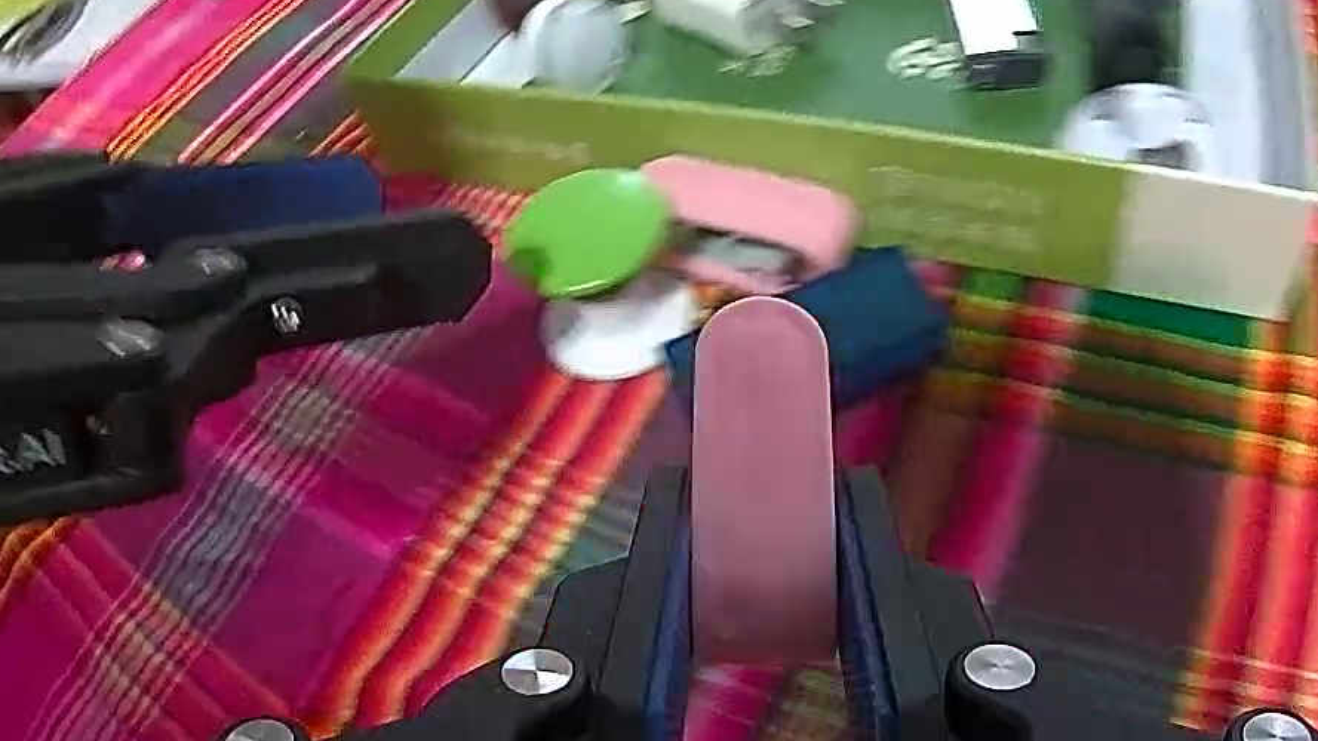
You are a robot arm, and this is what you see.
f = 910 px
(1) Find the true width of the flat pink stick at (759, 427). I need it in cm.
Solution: 1.8 cm, roughly.
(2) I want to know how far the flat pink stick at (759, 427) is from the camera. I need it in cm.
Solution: 11.3 cm, roughly.
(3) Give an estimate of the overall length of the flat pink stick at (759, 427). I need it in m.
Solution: Best guess, 0.048 m.
